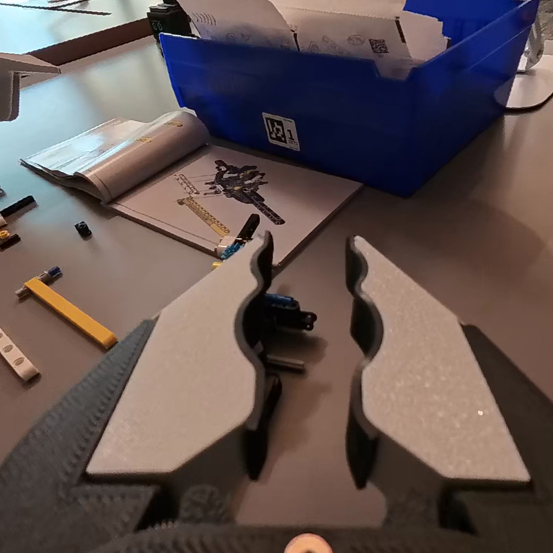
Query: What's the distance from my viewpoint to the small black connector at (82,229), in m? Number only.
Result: 0.353
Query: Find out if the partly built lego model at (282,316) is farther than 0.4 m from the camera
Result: Nope
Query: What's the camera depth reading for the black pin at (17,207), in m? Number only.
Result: 0.407
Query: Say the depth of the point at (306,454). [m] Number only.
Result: 0.189
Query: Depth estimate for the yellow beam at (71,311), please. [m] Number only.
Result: 0.280
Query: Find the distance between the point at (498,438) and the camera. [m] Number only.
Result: 0.066
